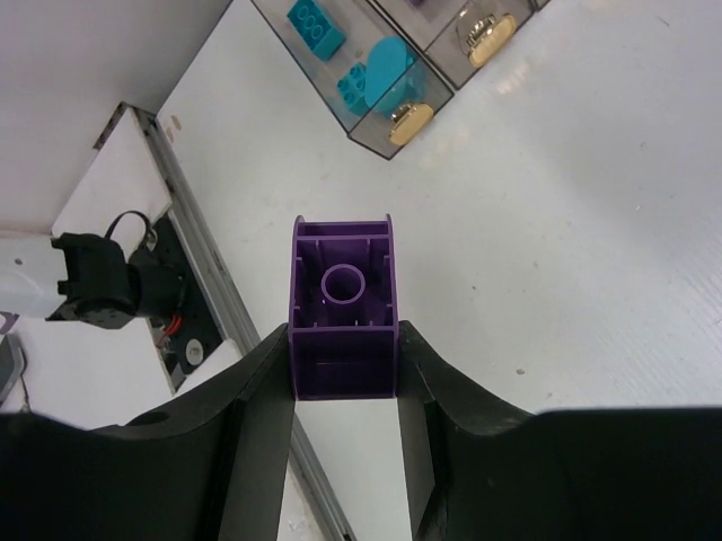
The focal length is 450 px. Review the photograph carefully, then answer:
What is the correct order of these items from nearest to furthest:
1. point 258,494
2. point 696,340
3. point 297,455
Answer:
point 258,494 < point 696,340 < point 297,455

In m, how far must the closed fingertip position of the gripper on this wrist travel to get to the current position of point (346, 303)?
0.017

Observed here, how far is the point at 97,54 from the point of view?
0.579 meters

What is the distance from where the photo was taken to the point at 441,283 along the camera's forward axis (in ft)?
1.192

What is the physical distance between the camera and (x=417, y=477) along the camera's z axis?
0.090m

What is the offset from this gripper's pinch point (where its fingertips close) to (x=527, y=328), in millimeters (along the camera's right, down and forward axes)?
(125, 21, 175)

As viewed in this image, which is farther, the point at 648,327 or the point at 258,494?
the point at 648,327

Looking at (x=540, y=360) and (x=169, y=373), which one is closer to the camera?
(x=540, y=360)

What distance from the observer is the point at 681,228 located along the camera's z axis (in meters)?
0.277

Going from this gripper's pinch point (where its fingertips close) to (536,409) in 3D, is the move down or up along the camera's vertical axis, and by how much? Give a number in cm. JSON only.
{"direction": "down", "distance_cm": 7.8}

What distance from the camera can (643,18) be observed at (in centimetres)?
29.6

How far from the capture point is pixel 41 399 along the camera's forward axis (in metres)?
0.733

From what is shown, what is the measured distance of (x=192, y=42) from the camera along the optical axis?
63.0 cm

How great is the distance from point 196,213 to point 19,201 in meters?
0.361

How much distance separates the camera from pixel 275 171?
47.5 centimetres

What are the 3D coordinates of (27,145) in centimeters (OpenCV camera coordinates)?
(-47.7, -18.2, 62.6)

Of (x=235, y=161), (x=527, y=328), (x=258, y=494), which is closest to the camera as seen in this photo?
(x=258, y=494)

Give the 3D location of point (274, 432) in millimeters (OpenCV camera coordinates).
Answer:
(-21, 37, 104)

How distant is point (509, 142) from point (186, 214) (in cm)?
39.3

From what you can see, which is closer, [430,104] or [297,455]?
[430,104]

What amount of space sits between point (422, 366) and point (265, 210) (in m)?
0.406

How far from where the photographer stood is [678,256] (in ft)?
0.908

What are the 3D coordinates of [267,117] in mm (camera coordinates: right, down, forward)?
(-105, -171, 487)

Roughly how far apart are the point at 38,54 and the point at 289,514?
0.613m

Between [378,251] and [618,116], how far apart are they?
250 mm

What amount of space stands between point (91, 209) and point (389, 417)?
578mm

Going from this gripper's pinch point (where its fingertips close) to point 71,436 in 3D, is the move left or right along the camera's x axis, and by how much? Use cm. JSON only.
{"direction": "left", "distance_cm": 2.0}
